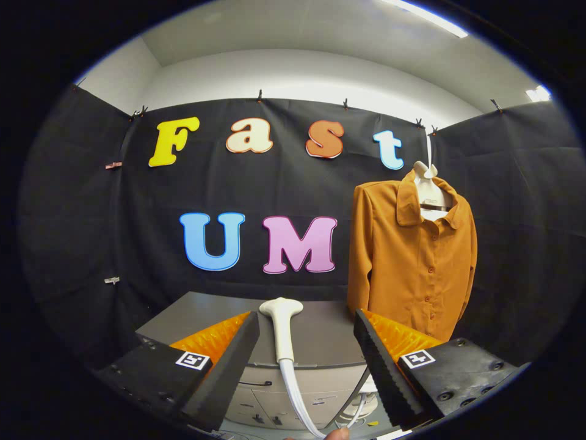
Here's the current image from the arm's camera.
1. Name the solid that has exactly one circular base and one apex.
A cone
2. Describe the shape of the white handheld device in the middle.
It has a wide, rounded head that narrows into a slim handle, a bit like a T.
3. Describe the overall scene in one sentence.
A fisheye view past two gripper jaws shows a white handheld device with a cable by a dark tabletop, a brown-orange shirt on a hanger, and colorful letters on a black curtain.
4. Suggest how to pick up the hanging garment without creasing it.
Lift it by its hanger.
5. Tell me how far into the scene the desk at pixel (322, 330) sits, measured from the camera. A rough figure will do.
41 cm or so.
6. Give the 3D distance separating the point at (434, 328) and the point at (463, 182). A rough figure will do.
Best guess: 98 cm.
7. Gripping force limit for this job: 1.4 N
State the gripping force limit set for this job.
1.4 N
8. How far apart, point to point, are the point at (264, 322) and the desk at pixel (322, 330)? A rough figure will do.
Somewhere around 15 cm.
